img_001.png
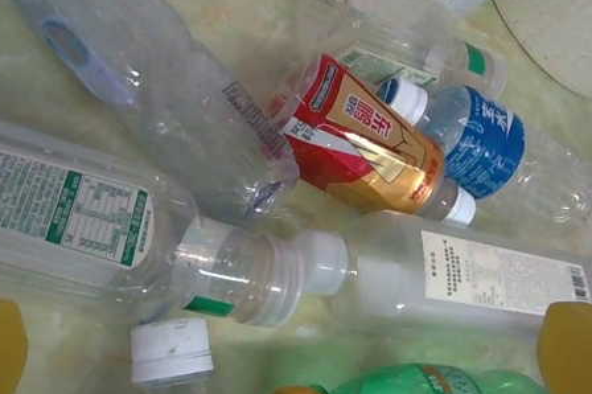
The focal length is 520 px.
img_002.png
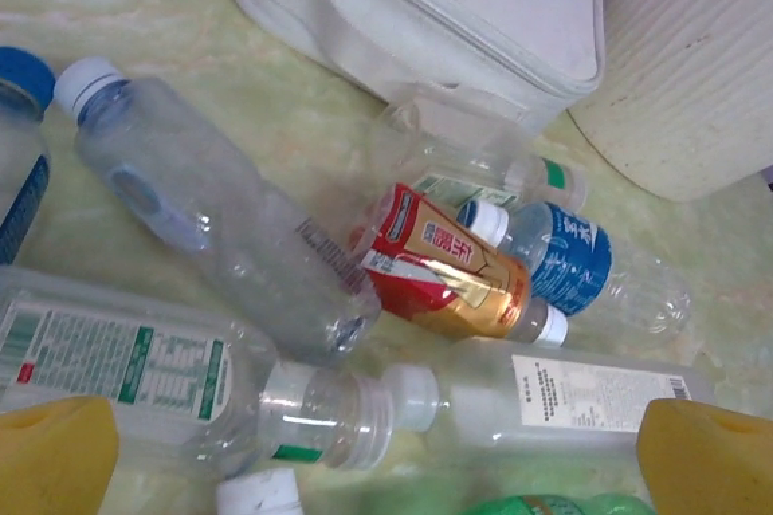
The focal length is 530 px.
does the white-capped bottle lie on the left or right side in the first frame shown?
left

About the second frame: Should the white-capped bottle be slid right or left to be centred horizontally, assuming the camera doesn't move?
right

